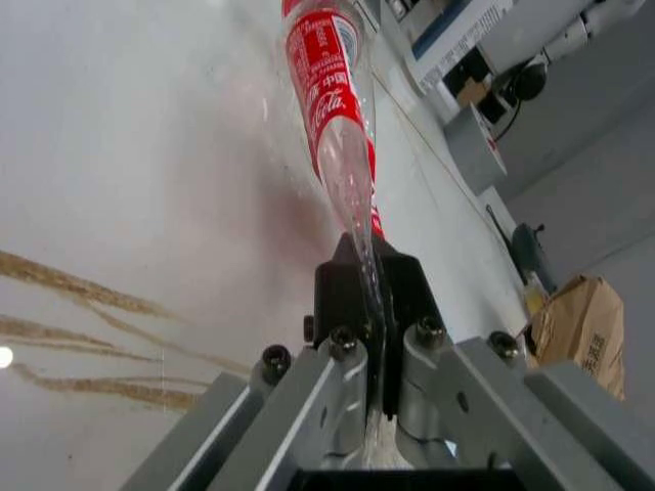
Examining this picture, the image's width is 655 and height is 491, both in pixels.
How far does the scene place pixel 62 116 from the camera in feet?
0.32

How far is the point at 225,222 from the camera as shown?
0.423ft

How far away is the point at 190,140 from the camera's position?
13.0cm

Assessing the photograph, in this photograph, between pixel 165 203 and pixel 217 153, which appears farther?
pixel 217 153

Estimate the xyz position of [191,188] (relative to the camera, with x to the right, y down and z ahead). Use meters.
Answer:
(-0.049, -0.017, 0.123)

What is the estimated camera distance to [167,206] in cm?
11.2

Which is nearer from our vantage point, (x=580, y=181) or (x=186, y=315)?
(x=186, y=315)

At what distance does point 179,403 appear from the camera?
0.306 ft

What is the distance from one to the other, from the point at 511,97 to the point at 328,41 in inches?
29.36

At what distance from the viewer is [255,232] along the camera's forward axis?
0.454 ft

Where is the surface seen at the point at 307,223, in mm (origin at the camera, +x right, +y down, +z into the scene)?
(-8, -9, 167)

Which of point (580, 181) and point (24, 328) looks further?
point (580, 181)

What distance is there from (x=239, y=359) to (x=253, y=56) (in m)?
0.13

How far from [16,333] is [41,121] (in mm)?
47

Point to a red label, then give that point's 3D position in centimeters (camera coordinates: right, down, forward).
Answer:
[330,96], at (0.3, -5.2, 15.1)

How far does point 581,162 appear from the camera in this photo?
115.4 centimetres

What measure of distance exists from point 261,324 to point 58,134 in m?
0.08

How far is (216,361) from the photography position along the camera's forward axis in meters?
0.11
